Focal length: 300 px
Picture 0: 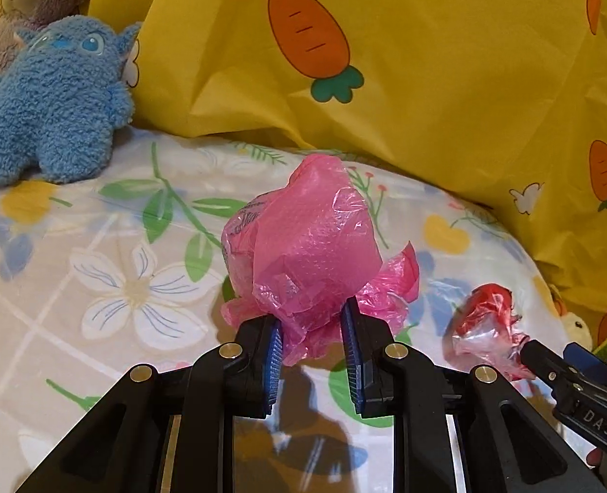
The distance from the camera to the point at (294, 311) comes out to 10.4 cm.
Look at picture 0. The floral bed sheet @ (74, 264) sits 16.5 cm from the camera.
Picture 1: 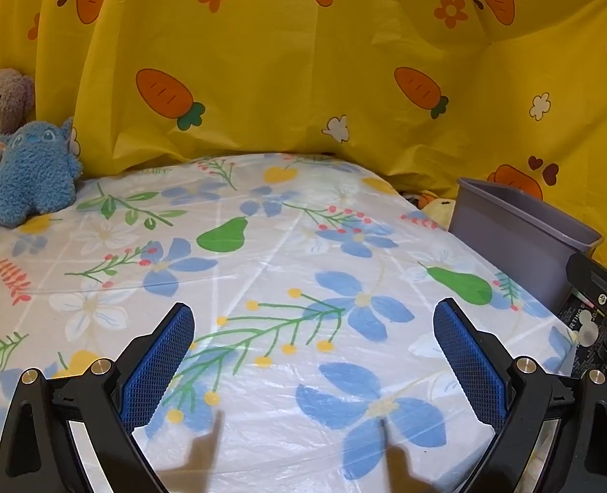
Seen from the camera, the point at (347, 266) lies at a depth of 32.7 cm.
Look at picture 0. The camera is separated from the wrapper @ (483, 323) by 19.1 cm.
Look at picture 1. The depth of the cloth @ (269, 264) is 31.8 cm.
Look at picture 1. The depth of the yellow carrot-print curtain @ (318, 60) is 43.7 cm.
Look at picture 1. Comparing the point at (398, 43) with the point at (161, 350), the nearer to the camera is the point at (161, 350).
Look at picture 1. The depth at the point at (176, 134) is 53.5 cm.
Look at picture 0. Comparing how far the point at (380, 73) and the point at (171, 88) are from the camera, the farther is the point at (380, 73).
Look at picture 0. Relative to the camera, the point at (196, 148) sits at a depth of 29.1 cm.
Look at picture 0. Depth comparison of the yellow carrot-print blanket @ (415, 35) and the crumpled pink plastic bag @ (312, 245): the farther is the yellow carrot-print blanket.
